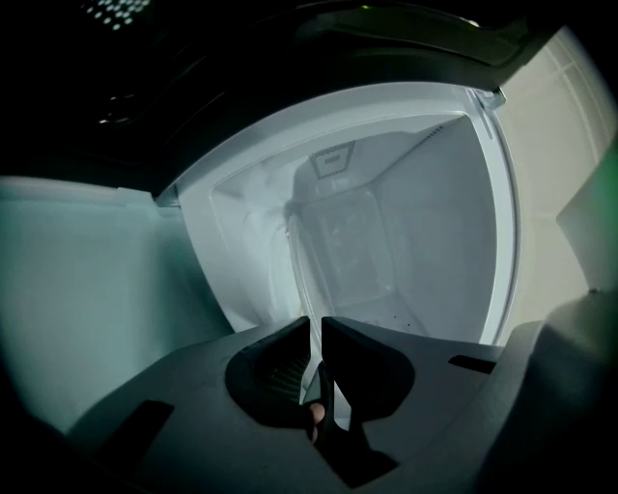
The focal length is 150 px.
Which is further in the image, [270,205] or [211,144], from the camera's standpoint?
[270,205]

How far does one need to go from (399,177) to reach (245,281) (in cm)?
23.4

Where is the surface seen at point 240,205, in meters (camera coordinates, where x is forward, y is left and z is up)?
(0.112, 0.058, 0.034)

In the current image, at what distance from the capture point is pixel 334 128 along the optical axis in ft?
0.202

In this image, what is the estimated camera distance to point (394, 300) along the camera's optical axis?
1.022ft

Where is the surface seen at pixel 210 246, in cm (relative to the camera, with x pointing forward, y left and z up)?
(8.6, 6.6, 0.0)

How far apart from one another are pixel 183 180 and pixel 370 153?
0.197 metres

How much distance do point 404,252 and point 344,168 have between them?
19.6 cm

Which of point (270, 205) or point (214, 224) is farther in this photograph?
point (270, 205)

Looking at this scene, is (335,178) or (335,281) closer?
(335,178)

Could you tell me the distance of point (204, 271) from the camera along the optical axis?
9.0cm

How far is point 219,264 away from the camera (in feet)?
0.290

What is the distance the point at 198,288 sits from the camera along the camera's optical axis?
0.331 ft

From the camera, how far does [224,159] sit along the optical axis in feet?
0.231

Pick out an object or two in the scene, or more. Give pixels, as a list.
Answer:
- clear glass turntable plate (298,263)

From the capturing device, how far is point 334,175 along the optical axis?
0.822ft

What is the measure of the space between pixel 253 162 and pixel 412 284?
1.053 ft

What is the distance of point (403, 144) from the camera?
111mm
